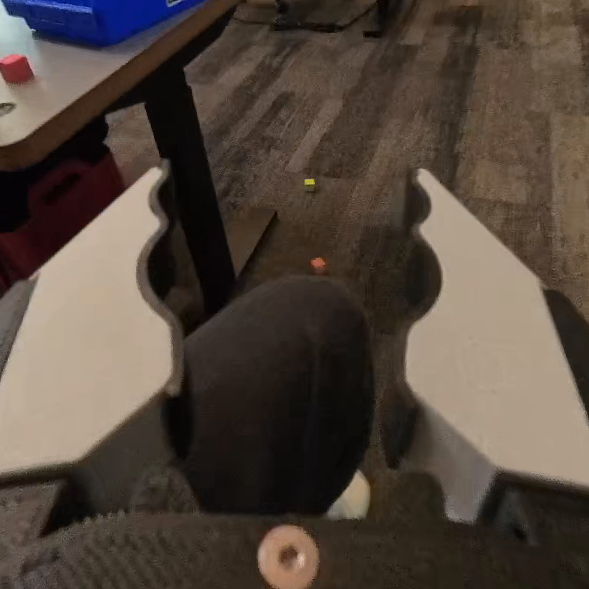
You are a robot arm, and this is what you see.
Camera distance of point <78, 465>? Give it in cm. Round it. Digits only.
7
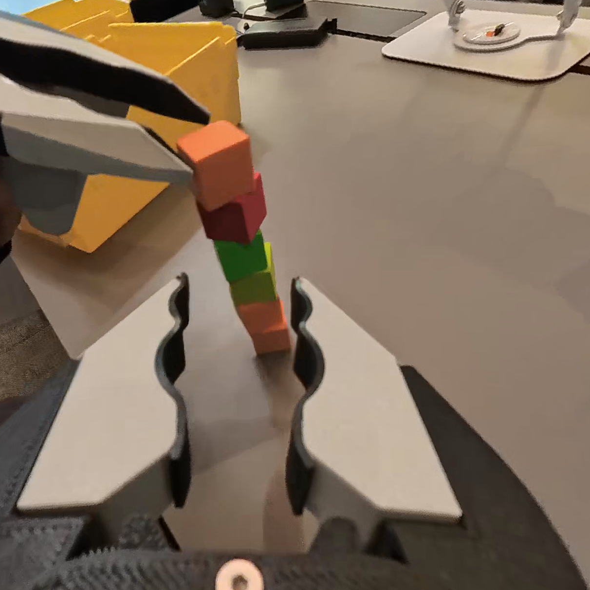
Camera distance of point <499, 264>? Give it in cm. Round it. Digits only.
31
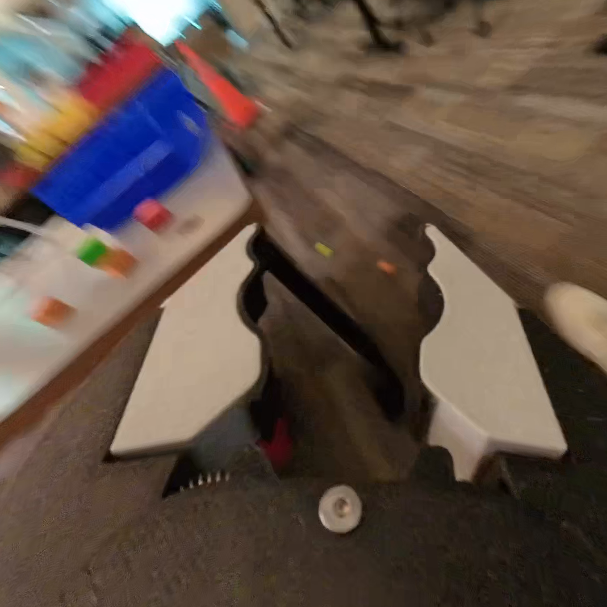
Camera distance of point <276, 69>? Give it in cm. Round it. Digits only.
378
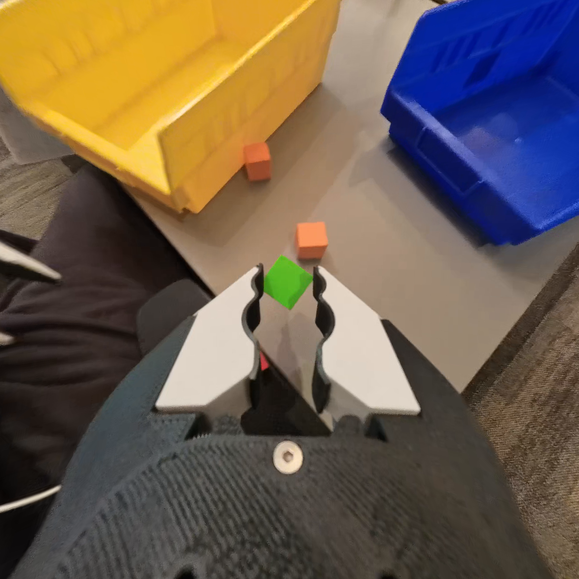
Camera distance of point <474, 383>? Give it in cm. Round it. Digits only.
82
